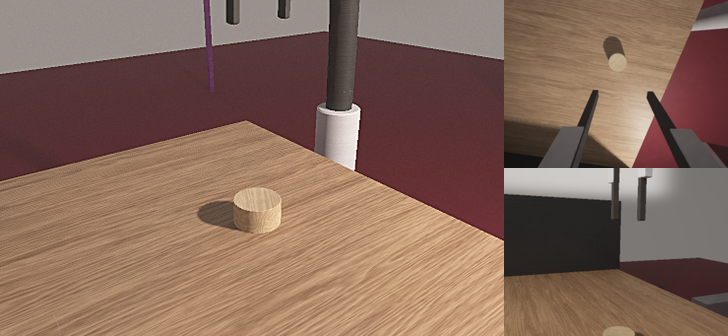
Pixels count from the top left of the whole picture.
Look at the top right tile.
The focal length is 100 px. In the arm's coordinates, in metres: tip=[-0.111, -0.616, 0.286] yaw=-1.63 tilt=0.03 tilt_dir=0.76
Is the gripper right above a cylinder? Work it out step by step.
Cylinder: at (617, 62)
Where the gripper would land: (620, 61)
Gap right in the picture: about -0.010 m
Gap up in the picture: about -0.001 m
Picture right, in the arm's axes = (cos(yaw), sin(yaw)) = (cos(-1.63), sin(-1.63)) = (-0.059, -0.998)
Picture up, in the arm's axes = (-sin(yaw), cos(yaw)) = (0.998, -0.059)
Move = gap right * picture right + gap up * picture up = -0.010 * (-0.059, -0.998) + (-0.001) * (0.998, -0.059) = (0.000, 0.010) m
New position = tip + move = (-0.111, -0.616) + (0.000, 0.010) = (-0.111, -0.606) m
Distance to move = sqrt(0.000^2 + 0.010^2) = 0.010 m
Lined up (within 0.02 m)? 0.010 < 0.02, so yes
